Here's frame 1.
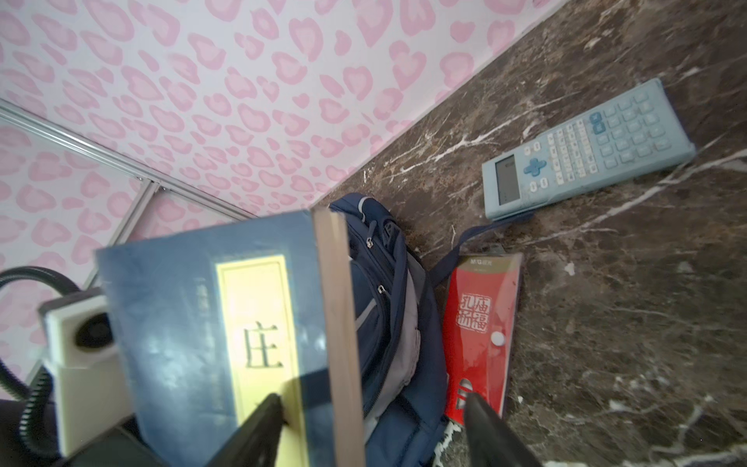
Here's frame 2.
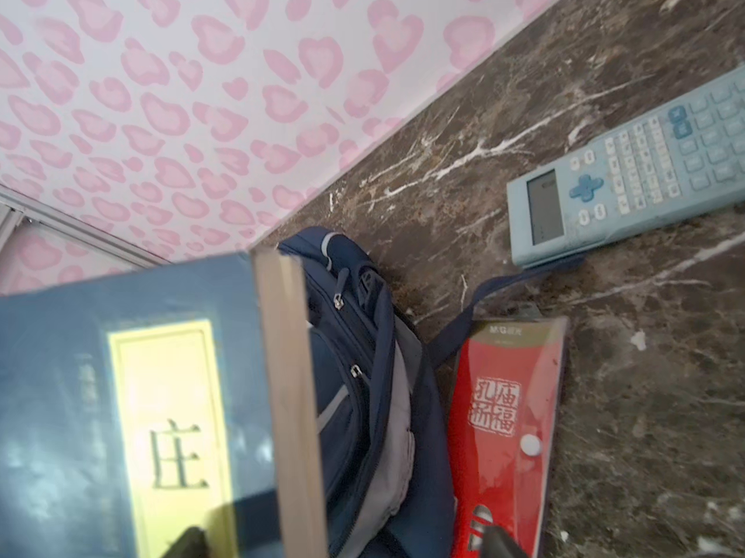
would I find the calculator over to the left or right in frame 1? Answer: Right
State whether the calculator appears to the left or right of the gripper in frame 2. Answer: Right
